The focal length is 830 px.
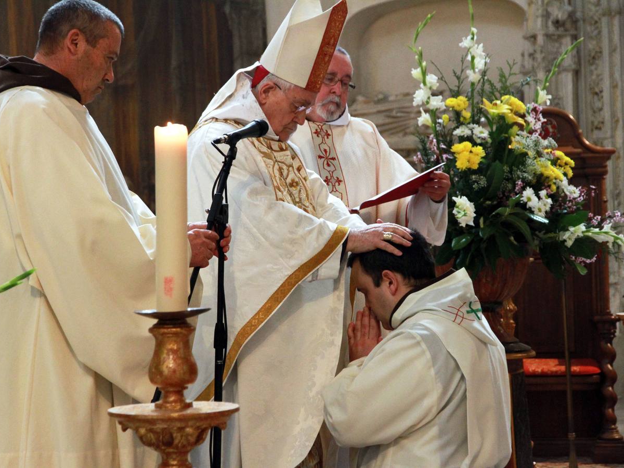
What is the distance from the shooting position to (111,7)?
6.82 meters

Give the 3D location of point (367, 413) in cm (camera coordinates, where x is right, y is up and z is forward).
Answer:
(17, -54, 250)

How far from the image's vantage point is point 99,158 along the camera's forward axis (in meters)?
2.44

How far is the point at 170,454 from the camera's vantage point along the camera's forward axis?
164 cm

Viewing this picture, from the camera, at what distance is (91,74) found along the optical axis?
2.49 m

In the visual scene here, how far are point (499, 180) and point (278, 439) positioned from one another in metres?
1.71

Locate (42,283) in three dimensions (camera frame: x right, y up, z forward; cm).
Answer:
(-73, -13, 222)

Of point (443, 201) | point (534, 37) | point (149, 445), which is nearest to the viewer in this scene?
point (149, 445)

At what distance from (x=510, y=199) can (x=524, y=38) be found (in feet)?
13.2

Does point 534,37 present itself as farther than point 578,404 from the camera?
Yes

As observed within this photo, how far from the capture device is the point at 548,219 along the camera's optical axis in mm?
3970

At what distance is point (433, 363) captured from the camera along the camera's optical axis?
2499 millimetres

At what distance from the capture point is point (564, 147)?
604 centimetres

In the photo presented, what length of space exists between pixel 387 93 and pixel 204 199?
17.7 ft

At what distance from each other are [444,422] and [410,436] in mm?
118

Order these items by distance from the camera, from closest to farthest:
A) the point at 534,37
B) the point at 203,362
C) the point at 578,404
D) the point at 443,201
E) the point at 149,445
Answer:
the point at 149,445 < the point at 203,362 < the point at 443,201 < the point at 578,404 < the point at 534,37

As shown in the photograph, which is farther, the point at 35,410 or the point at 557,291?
the point at 557,291

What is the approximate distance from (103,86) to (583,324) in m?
4.66

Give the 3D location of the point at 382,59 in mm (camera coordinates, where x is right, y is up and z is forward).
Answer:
(714, 1770, 8393)

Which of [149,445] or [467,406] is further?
[467,406]

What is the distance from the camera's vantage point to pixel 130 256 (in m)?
2.23

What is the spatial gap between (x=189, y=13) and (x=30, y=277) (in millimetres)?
5484

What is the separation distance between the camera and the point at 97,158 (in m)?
2.42
